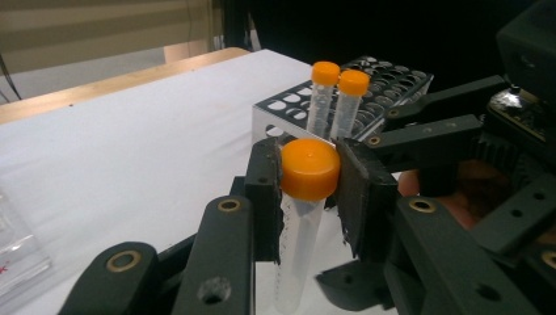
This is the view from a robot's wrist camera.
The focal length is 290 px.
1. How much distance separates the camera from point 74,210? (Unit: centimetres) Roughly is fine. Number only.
25
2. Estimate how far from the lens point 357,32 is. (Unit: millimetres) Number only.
1063
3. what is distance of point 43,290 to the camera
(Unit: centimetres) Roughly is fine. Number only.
19
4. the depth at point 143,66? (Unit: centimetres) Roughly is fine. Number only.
217
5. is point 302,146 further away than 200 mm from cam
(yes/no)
No
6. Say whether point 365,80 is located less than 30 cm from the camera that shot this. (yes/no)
Yes
